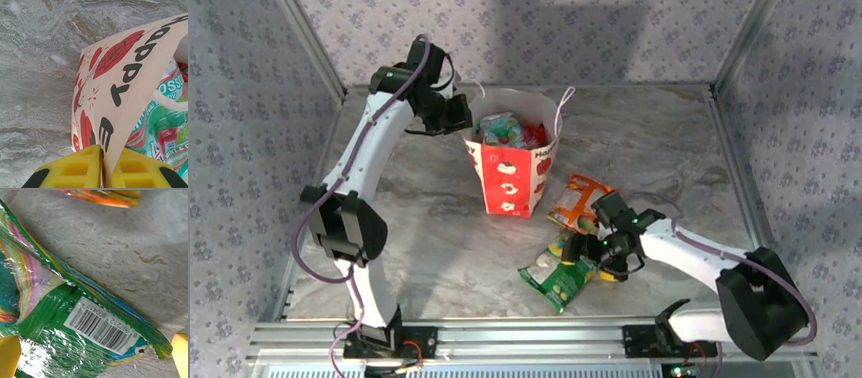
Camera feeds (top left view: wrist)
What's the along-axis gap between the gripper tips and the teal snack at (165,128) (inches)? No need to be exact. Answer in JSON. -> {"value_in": 2}
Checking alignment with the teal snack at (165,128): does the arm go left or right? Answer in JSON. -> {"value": "right"}
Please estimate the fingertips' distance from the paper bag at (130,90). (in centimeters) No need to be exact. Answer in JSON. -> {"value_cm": 4}
